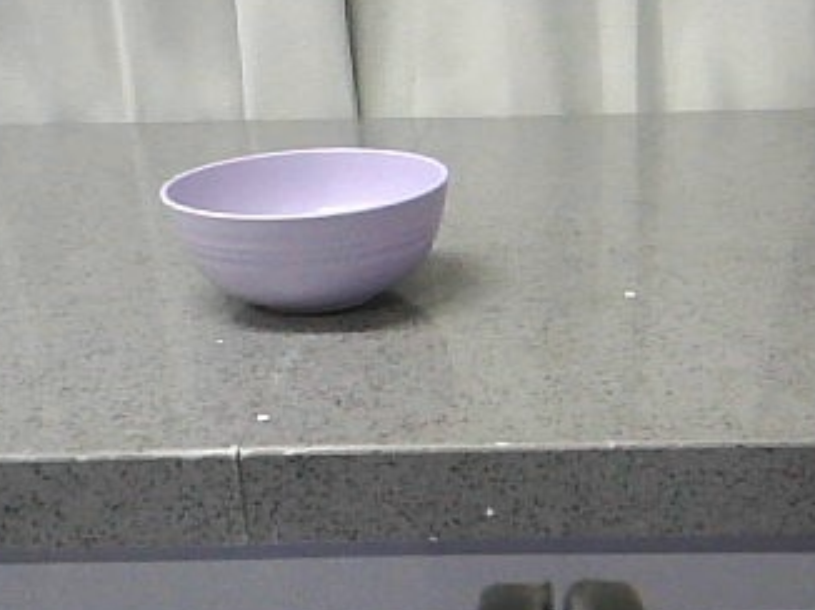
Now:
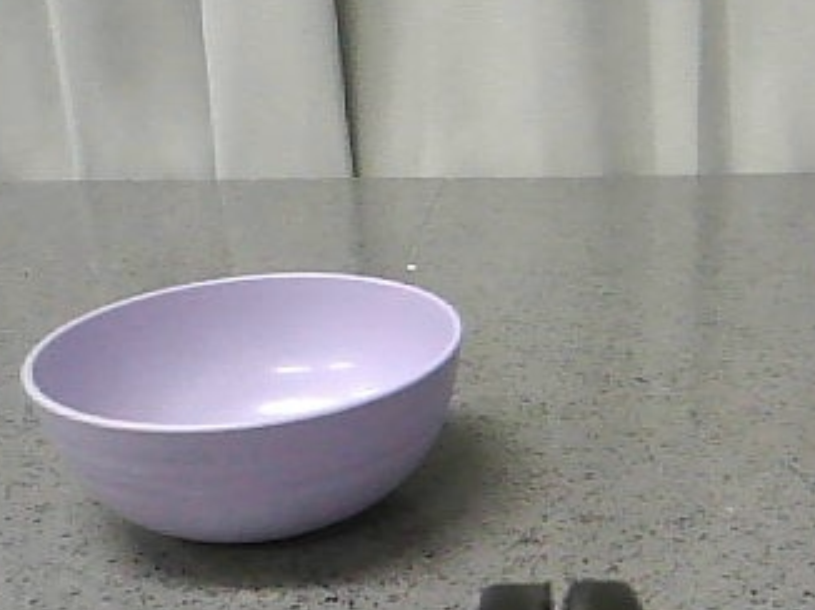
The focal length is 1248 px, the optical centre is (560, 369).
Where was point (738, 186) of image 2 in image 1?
[668, 119]
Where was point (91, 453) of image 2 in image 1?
[213, 238]
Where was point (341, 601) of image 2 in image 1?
[372, 337]
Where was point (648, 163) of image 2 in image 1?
[597, 104]
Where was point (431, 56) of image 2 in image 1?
[420, 19]
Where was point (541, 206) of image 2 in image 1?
[509, 136]
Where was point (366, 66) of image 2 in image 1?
[367, 27]
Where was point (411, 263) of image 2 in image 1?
hidden
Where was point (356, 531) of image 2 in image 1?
[379, 307]
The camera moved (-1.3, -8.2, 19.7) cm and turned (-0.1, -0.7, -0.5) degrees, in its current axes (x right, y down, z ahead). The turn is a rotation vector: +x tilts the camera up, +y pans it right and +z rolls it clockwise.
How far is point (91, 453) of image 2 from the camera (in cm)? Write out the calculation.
Same point in image 1: (213, 238)
Lens distortion: small
With the camera's turn undone = (213, 238) rotated by (0.1, 0.7, 0.5) degrees = (230, 233)
Shift in y = 233 - 453 = -220 px
Pixels from centre = 233 - 369 = -136 px
Depth = (focal length * move down - pixels from centre * move ahead) / shift = (1248 * (-8.2) - (-136) * 19.7) / (-220) = (-10233.6 - (-2679.2)) / (-220) = -7554.4 / (-220) = 34.3 cm
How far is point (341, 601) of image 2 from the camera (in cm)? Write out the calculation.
Same point in image 1: (372, 337)
Lens distortion: small
With the camera's turn undone = (372, 337) rotated by (0.1, 0.7, 0.5) degrees = (388, 333)
Shift in y = 333 - 601 = -268 px
Pixels from centre = 333 - 369 = -36 px
Depth = (focal length * move down - pixels from centre * move ahead) / shift = (1248 * (-8.2) - (-36) * 19.7) / (-268) = (-10233.6 - (-709.2)) / (-268) = -9524.4 / (-268) = 35.5 cm
